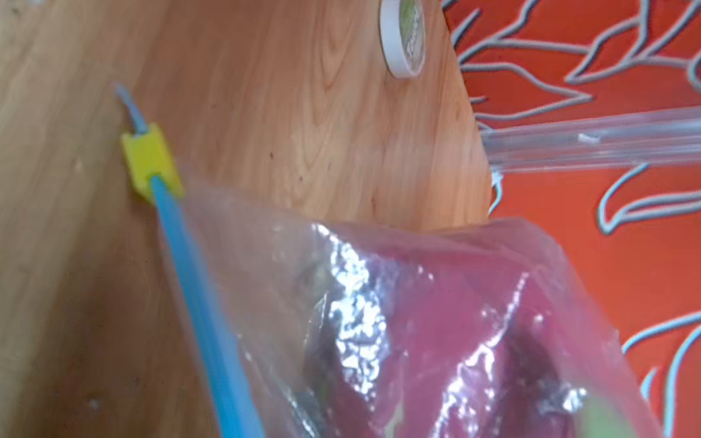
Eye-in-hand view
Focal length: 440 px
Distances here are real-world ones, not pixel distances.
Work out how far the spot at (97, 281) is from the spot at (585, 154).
approx. 509 millimetres
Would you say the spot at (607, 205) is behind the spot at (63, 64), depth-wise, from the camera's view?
yes
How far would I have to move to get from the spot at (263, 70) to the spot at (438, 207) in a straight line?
approx. 204 millimetres
